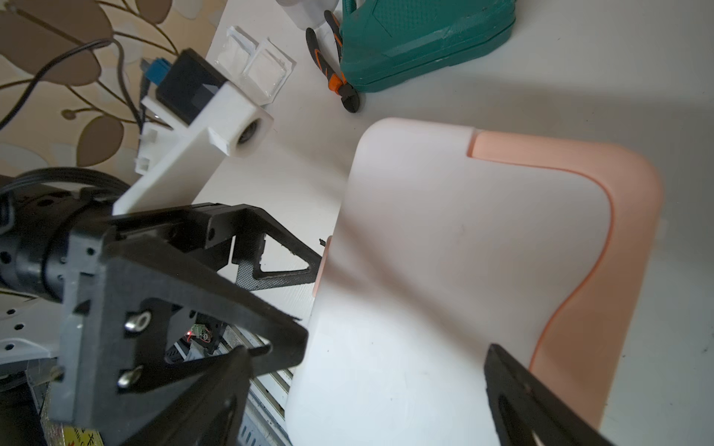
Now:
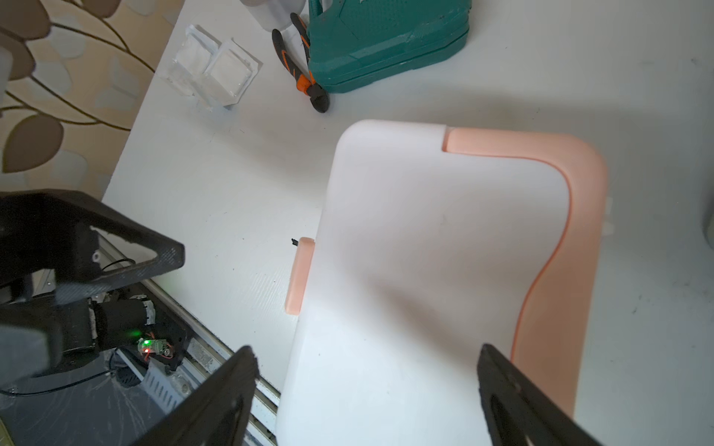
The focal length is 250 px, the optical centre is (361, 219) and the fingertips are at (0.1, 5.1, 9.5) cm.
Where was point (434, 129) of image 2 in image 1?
[460, 132]
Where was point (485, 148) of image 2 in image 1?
[516, 155]
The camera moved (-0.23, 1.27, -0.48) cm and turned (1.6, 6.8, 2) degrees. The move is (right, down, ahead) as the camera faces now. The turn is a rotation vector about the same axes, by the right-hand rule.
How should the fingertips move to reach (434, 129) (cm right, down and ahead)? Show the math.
In image 1: (460, 132)
Lens distortion: small, but non-square pixels can throw off triangulation
Depth ≈ 14.5 cm
Right of the camera ≈ 4.2 cm
Down from the camera ≈ -4.8 cm
From the fingertips = (right, down, depth) − fingertips = (4.2, -4.8, 14.5) − (0.1, 5.1, 9.5) = (4.1, -9.9, 5.0) cm
Would the fingertips close on that exact spot? no
